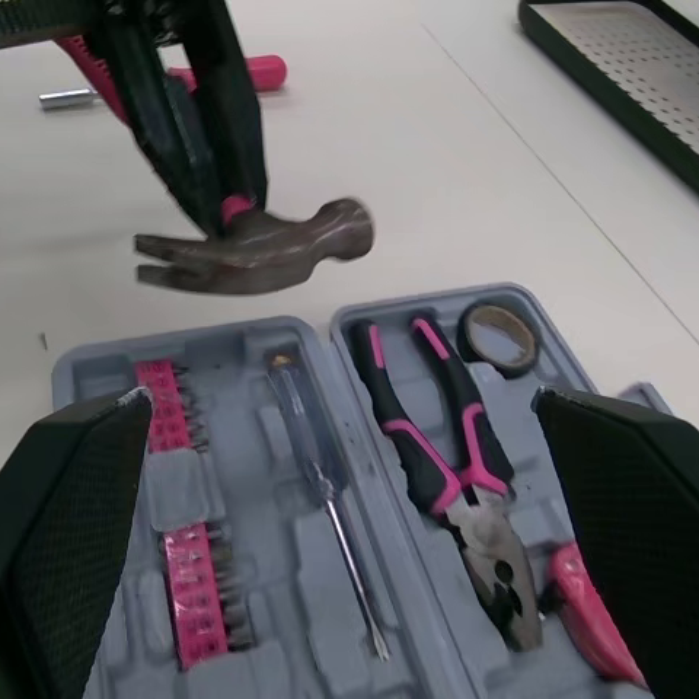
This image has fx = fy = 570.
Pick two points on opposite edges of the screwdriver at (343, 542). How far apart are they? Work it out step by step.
Real size ≈ 13.2 cm
Edge pixels: (281, 354), (383, 660)
Size in pixels = √((383 − 281)² + (660 − 354)²) = 323 px
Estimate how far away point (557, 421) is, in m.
0.094
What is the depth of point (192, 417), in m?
0.247
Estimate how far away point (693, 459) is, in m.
0.067
